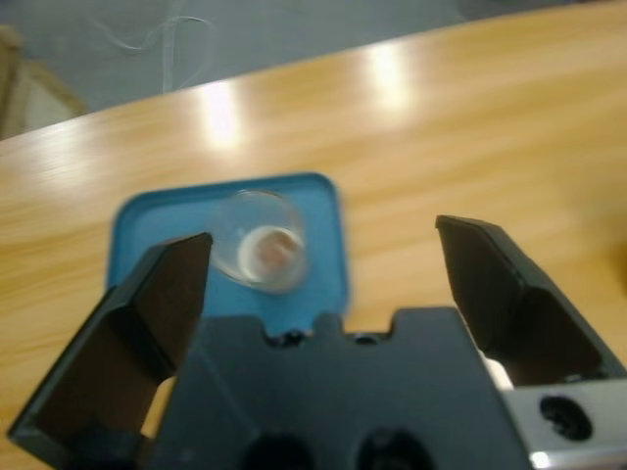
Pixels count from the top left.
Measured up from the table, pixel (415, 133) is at 0.0 inches.
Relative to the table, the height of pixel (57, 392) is 9.1 inches.
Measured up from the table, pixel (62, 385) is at 9.0 inches.
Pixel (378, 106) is 0.0 inches above the table.
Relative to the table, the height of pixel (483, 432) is 9.4 inches.
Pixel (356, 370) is 9.2 inches above the table.
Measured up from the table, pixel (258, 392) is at 9.3 inches.
